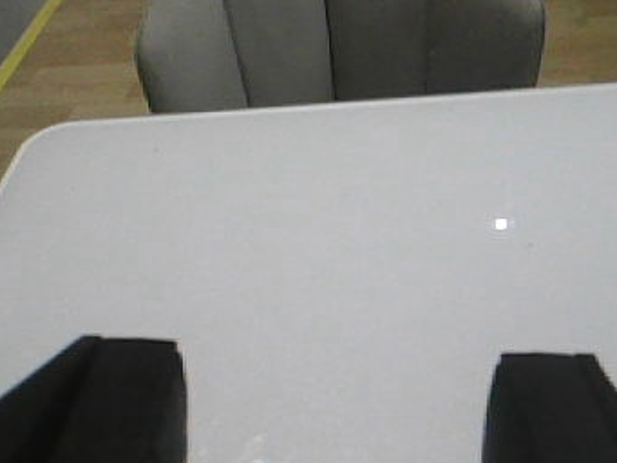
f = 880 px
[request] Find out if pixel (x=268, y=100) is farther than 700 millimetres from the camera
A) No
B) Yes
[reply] B
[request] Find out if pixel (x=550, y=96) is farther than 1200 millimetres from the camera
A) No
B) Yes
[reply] A
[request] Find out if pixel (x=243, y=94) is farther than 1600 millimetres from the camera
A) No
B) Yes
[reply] A
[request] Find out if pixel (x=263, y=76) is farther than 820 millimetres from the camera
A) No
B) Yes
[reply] B
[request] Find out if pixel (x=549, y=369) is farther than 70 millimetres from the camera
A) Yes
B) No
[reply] A
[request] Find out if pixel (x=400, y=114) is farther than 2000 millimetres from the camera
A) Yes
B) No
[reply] B
